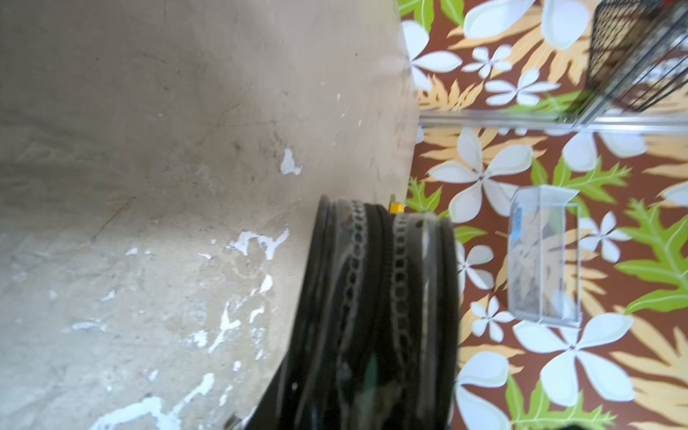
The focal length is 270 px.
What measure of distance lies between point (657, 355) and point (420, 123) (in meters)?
0.72

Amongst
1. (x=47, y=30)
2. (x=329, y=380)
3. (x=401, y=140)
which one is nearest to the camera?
(x=329, y=380)

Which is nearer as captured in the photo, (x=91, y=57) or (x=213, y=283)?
(x=91, y=57)

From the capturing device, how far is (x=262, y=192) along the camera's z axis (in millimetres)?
206

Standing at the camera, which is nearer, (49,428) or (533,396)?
(49,428)

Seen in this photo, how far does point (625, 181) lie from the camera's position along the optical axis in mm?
619

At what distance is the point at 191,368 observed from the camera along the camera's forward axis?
170 millimetres

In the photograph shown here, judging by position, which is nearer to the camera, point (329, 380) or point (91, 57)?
point (329, 380)

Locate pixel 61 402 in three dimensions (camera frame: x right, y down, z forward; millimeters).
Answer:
(-118, 73, 113)

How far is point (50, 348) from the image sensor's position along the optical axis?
107 mm

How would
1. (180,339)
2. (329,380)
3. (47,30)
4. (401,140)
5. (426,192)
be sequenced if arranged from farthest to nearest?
(426,192), (401,140), (180,339), (47,30), (329,380)

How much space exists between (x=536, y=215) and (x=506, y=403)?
1.394ft

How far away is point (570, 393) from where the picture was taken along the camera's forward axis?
59.3cm

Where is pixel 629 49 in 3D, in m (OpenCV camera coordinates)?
(0.476, -0.258, 0.435)

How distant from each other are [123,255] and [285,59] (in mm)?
165

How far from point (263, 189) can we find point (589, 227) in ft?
2.52

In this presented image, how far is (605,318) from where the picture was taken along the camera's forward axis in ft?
1.94

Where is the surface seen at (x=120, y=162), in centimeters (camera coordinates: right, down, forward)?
(-9.9, -2.2, 11.8)

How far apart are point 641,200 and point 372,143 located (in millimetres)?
660

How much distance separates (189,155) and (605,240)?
83.5 centimetres

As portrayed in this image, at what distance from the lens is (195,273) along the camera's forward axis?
0.531 ft

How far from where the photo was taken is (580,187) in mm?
649

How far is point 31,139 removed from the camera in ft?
0.30
